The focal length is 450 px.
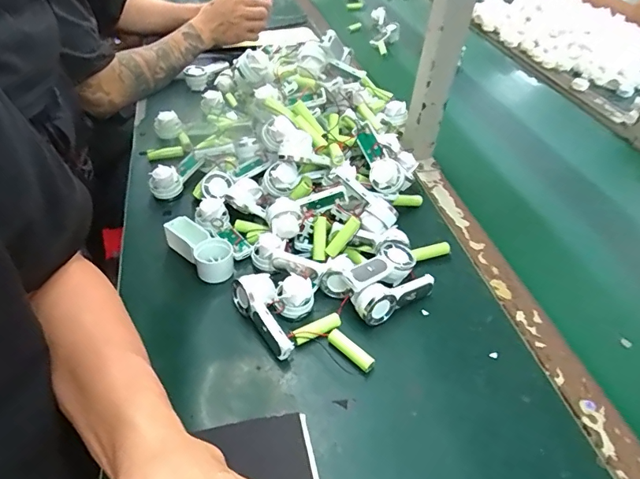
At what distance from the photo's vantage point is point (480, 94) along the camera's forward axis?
43.36 inches

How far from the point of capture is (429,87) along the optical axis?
2.158ft

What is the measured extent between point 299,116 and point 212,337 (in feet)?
0.971

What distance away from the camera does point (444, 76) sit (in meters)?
0.682

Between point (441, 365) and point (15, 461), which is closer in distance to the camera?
point (15, 461)

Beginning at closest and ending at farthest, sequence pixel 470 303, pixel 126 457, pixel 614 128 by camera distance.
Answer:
pixel 126 457 < pixel 470 303 < pixel 614 128

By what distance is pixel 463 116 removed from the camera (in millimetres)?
984

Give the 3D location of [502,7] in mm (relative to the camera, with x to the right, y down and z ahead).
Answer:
(588, -748, 1445)

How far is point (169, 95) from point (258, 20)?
28.2 centimetres

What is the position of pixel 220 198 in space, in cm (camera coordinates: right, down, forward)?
(-12.5, -5.2, 56.1)

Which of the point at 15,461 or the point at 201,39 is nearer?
the point at 15,461

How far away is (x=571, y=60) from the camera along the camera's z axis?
3.480ft

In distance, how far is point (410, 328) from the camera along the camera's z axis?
1.554 ft

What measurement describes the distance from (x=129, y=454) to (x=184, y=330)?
0.786 ft

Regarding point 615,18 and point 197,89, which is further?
point 615,18

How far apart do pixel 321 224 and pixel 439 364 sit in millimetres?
196

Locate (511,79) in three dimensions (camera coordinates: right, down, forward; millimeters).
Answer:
(457, -382, 1067)

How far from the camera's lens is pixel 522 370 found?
1.446 feet

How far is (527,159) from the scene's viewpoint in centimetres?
86.3

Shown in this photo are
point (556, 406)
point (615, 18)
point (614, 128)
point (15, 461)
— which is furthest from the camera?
point (615, 18)

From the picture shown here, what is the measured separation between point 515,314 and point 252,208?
1.065 feet

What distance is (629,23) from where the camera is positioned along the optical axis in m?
1.160

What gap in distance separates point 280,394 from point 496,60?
111.5cm
